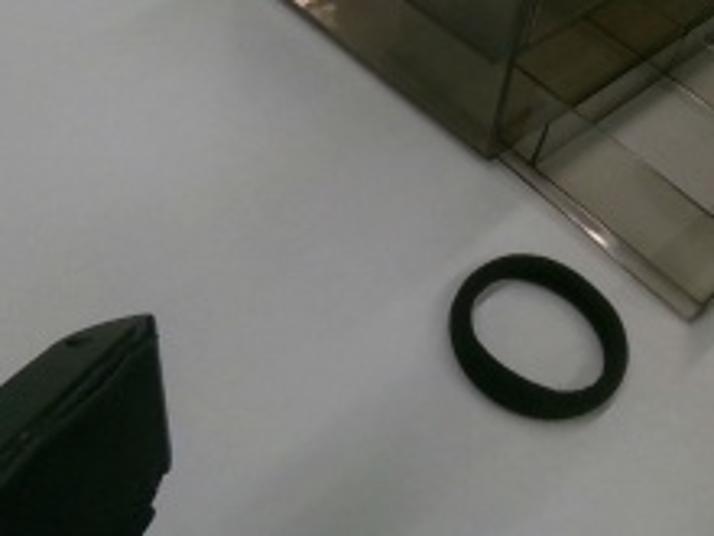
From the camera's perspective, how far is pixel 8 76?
230mm

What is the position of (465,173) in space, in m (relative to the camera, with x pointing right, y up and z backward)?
(0.033, 0.028, -0.214)

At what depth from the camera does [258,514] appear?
153mm

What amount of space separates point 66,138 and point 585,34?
0.575 ft

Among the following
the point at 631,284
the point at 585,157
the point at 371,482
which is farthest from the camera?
the point at 585,157

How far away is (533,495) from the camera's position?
156 mm

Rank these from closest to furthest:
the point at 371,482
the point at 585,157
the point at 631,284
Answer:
1. the point at 371,482
2. the point at 631,284
3. the point at 585,157

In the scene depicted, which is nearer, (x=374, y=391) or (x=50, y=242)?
(x=374, y=391)

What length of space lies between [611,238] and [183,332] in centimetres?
12.2

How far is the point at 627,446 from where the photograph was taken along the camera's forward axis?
0.164m

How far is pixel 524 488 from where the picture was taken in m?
0.157

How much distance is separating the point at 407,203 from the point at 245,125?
57 millimetres

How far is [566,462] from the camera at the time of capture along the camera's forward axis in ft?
0.529

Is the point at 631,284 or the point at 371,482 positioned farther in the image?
the point at 631,284

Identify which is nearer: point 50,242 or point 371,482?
point 371,482

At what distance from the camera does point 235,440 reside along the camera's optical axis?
162 millimetres

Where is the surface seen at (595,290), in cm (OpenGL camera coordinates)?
(6.3, -0.6, -18.3)

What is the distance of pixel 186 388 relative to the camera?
0.557ft

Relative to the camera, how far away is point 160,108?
0.224 metres

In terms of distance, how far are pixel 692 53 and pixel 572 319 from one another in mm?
132

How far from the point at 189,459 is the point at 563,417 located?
0.288ft

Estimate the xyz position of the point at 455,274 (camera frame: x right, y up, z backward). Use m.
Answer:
(0.027, -0.002, -0.192)

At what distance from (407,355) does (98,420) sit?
11.0 cm
